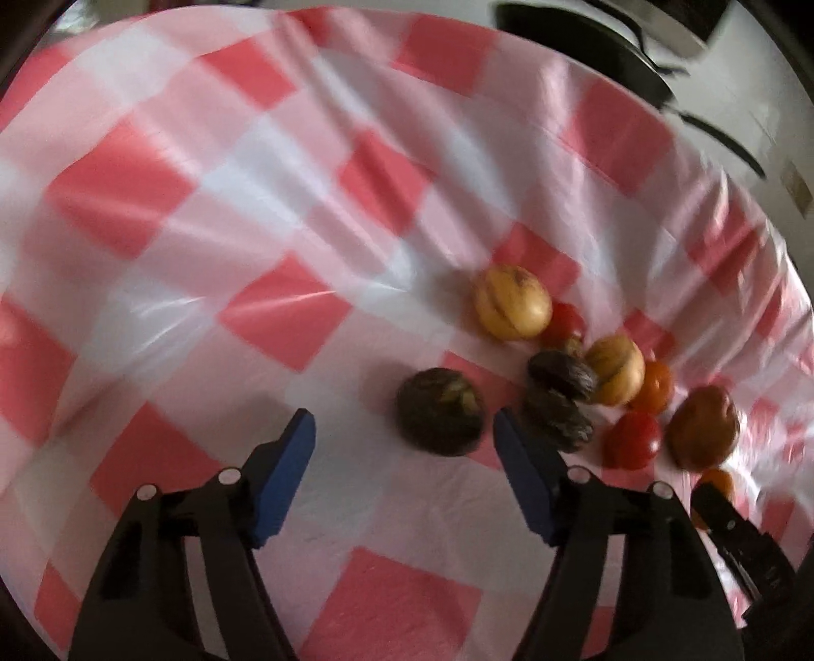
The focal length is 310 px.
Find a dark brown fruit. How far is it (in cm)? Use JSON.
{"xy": [439, 409], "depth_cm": 12.4}
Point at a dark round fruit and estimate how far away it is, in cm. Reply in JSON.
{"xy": [552, 416], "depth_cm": 13.1}
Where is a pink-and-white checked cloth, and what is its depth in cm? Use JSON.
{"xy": [253, 212], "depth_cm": 13.0}
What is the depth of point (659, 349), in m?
0.19
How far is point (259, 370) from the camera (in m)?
0.14
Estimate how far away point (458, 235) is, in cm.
19.1
